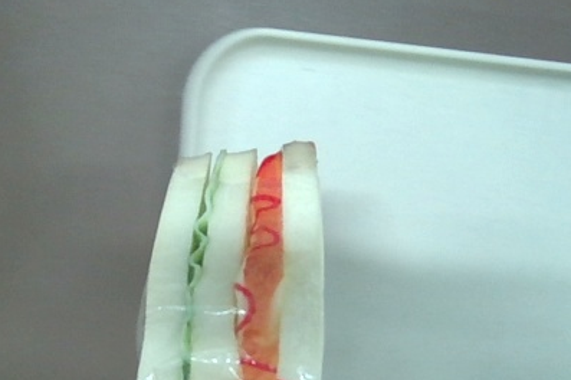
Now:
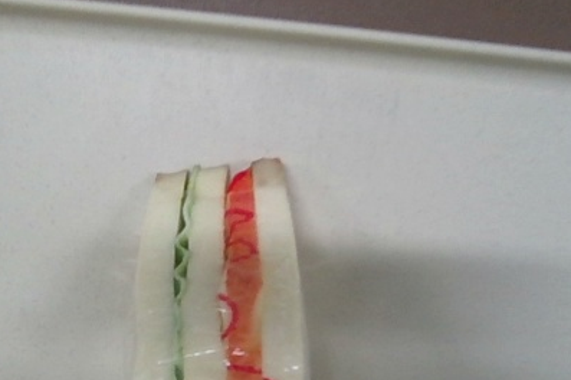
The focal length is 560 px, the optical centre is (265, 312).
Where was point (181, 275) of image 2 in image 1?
moved
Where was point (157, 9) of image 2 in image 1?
[520, 58]
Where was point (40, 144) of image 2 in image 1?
[410, 156]
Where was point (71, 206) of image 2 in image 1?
[424, 204]
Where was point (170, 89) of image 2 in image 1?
[517, 118]
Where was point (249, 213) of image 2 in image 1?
moved
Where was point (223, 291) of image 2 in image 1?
moved
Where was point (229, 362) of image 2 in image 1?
moved
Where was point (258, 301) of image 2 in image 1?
moved
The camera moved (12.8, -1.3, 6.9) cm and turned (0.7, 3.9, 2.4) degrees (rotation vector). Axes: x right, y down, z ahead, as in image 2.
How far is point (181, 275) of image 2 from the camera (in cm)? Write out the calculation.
In image 1: it moved, so can't triangulate
Estimated depth ≈ 16.9 cm
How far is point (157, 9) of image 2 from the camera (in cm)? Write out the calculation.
In image 1: (520, 58)
Lens distortion: small
Corrected for the turn = (520, 58) rotated by (-0.7, -3.9, -2.4) degrees = (464, 64)
Parallax in x = 464 − 157 = 307 px
Pixels from centre = 464 − 265 = 199 px
Depth = (focal length × move right − pixels from centre × move ahead) ÷ parallax = (560 × 12.8 − 199 × 6.9) ÷ 307 = (7168 − 1373.1) ÷ 307 = 5794.9 ÷ 307 = 18.9 cm
